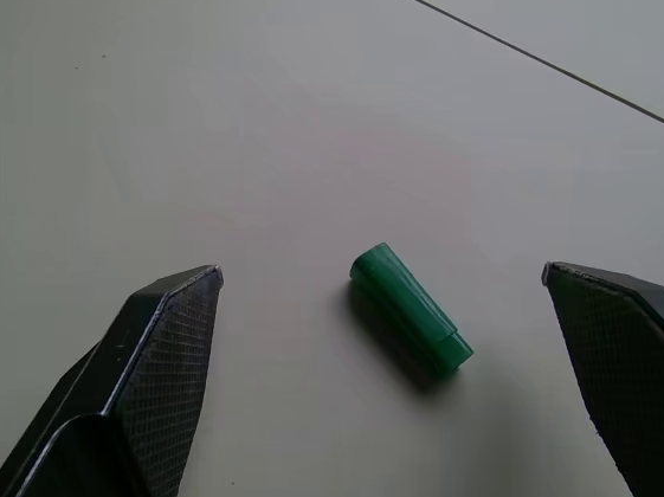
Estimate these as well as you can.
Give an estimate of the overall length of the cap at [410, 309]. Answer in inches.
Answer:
1.3 inches end to end.
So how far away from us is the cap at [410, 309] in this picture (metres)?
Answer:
That's 0.103 metres.
